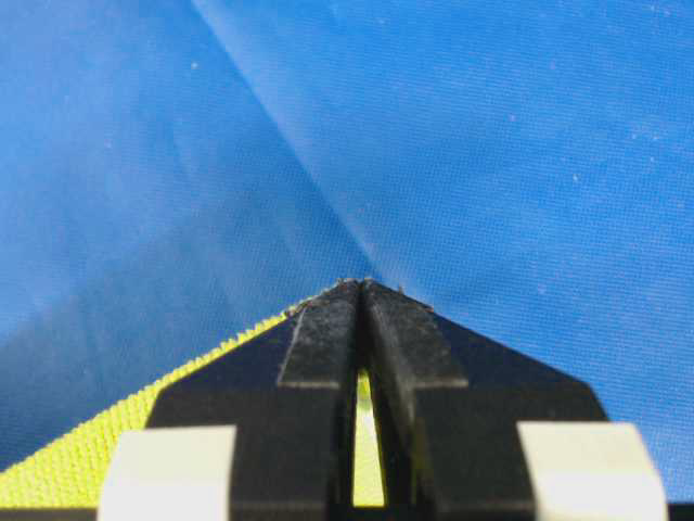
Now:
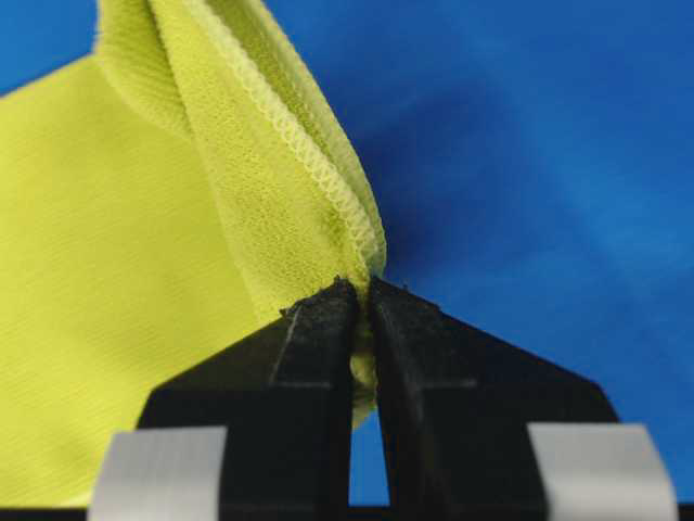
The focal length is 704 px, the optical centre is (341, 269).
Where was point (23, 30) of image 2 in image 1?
out of view
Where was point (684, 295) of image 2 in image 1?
out of view
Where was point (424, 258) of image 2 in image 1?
out of view
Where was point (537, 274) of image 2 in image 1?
out of view
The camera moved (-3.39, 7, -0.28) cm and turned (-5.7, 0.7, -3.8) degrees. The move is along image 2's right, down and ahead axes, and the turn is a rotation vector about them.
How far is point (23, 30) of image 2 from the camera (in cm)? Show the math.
In image 1: out of view, so can't triangulate
Depth by eye ≈ 24.6 cm
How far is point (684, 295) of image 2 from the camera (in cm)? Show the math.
In image 1: out of view, so can't triangulate
Depth by eye ≈ 25.2 cm
